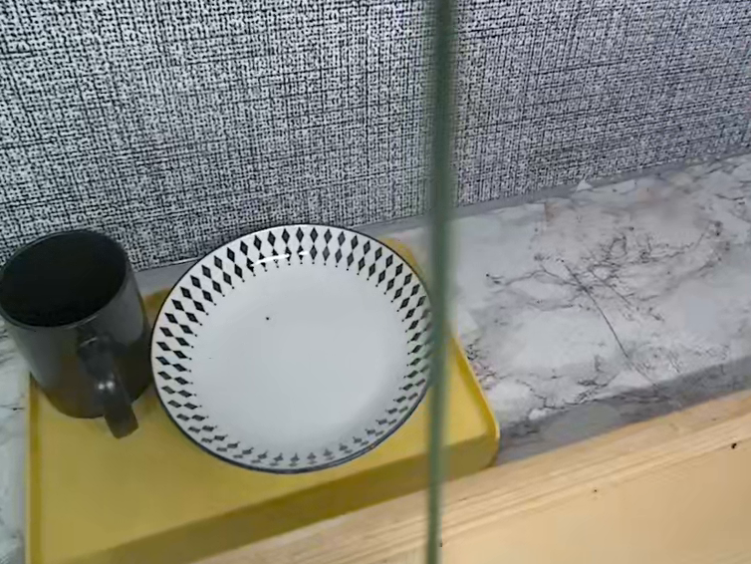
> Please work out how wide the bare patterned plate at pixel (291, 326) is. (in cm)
Approximately 19.6 cm
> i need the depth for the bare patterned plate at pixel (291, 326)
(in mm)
Approximately 514 mm
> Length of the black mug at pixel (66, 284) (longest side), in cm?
Approximately 13.1 cm
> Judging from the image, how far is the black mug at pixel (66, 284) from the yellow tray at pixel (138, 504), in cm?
Approximately 14.6 cm
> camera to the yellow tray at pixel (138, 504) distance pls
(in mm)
Approximately 421 mm
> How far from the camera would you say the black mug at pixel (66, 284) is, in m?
Approximately 0.452 m
